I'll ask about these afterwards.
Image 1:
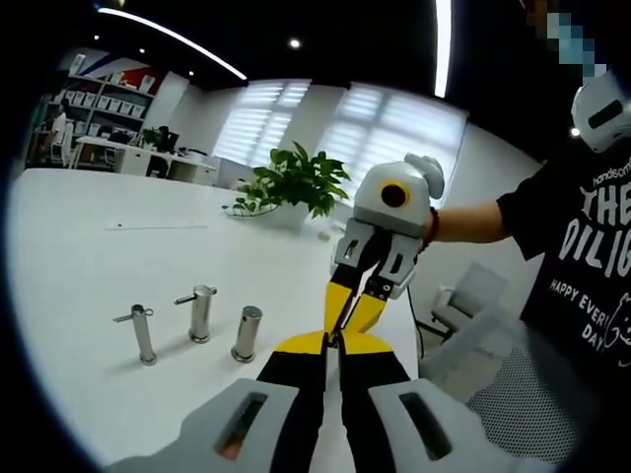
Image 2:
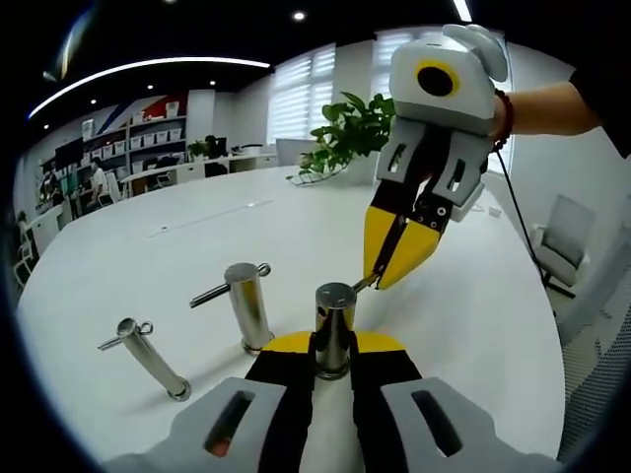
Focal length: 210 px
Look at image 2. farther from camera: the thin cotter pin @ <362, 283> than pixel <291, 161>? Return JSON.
{"estimate": false}
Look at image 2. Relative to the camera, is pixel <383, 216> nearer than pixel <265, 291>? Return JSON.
{"estimate": true}
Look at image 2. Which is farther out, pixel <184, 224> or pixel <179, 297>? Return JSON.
{"estimate": "pixel <184, 224>"}
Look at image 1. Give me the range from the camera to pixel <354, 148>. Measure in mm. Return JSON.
{"estimate_mm": 2519}
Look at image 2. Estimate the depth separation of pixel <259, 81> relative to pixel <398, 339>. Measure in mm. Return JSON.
{"estimate_mm": 3599}
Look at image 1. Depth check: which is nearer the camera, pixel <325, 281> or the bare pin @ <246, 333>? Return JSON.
{"estimate": "bare pin @ <246, 333>"}
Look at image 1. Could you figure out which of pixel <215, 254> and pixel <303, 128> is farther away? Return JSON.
{"estimate": "pixel <303, 128>"}
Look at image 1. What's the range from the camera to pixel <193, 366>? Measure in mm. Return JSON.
{"estimate_mm": 140}
